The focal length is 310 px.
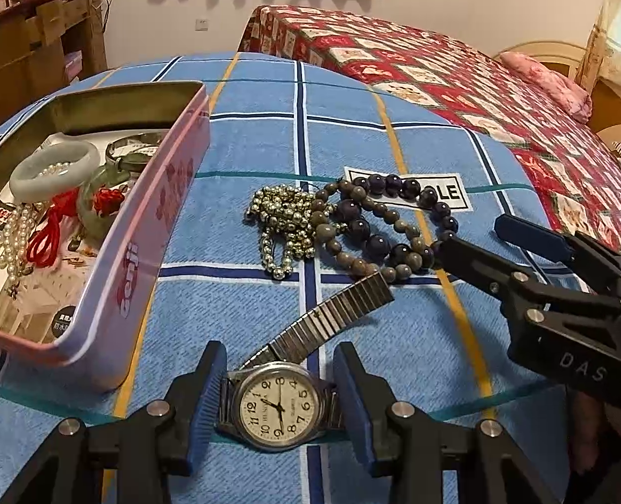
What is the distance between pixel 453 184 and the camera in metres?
0.220

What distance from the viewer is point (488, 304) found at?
148mm

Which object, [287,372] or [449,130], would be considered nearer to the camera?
[287,372]

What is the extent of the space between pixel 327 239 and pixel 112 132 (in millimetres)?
201

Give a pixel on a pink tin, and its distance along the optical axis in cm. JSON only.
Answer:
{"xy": [147, 246], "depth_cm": 12.2}

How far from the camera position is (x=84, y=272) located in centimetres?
12.7

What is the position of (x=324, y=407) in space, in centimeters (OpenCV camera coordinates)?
(0.6, 5.7, 10.5)

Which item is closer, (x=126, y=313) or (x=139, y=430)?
(x=139, y=430)

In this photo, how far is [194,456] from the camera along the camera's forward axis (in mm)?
61

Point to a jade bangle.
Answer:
(55,170)

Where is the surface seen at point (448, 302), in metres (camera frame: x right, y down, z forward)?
(0.075, 0.026, 0.154)

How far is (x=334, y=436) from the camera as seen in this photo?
103mm

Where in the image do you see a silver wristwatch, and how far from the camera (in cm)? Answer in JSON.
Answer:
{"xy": [277, 405], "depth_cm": 10.0}

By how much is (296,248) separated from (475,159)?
7.19 inches

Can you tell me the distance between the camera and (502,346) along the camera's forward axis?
0.427 ft

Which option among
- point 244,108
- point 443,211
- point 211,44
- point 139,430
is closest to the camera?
point 139,430

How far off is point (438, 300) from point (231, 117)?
0.682 ft

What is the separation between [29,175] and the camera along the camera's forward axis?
149 millimetres

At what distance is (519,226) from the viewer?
0.171 m

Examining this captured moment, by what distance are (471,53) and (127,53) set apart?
209.6cm
